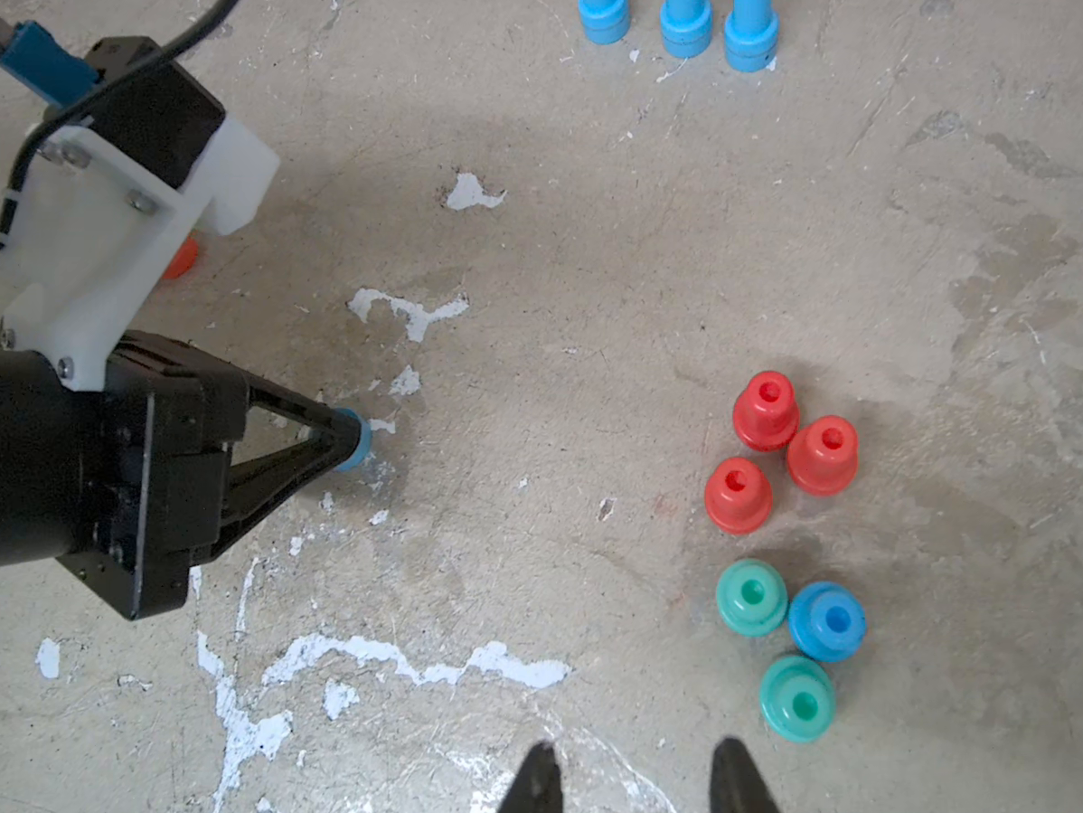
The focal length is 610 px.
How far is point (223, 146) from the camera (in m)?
0.187
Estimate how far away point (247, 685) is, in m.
0.254
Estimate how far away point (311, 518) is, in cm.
27.1
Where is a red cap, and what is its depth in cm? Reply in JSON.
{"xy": [824, 450], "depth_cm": 21.2}
